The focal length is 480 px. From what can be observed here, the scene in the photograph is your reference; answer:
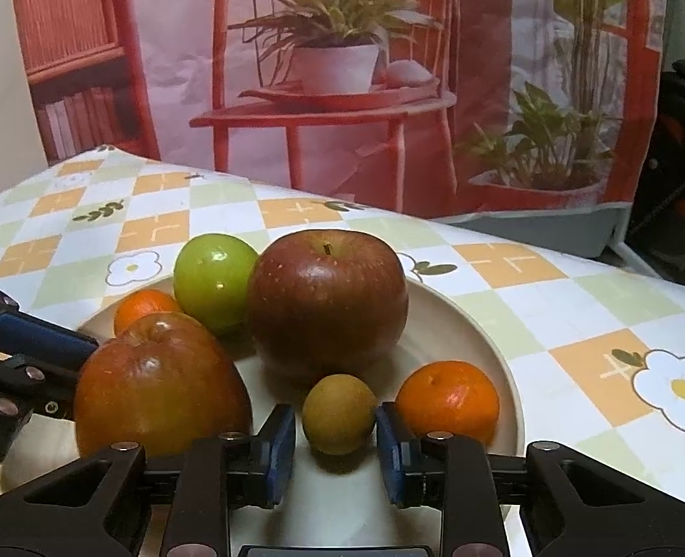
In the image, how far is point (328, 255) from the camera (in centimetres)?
17.8

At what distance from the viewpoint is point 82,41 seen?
2.064ft

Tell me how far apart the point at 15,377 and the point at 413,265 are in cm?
22.0

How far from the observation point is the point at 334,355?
172 mm

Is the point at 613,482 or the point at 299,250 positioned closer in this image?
the point at 613,482

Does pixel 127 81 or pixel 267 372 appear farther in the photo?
pixel 127 81

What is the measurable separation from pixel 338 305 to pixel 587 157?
96.1 cm

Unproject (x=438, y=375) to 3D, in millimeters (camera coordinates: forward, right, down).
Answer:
(161, 33, 33)

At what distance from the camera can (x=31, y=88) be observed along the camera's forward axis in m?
0.65

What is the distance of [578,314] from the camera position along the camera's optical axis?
0.24 metres

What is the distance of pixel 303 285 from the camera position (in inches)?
6.76

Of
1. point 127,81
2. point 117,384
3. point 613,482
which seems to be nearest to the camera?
point 613,482

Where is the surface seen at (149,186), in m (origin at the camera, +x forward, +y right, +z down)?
(0.422, -0.179, -0.087)

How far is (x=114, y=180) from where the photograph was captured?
44.2cm

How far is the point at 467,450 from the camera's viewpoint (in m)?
0.10

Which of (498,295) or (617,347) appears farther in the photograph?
(498,295)

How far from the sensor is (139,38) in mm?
654

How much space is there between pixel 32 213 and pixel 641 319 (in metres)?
0.50

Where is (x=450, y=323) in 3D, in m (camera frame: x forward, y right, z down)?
(0.198, 0.045, 0.018)

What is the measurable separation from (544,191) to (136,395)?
98.7 cm

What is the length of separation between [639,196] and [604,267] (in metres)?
0.99

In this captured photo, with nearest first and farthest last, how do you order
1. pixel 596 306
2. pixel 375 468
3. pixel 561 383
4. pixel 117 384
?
pixel 117 384, pixel 375 468, pixel 561 383, pixel 596 306

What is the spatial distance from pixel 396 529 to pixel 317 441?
0.130ft
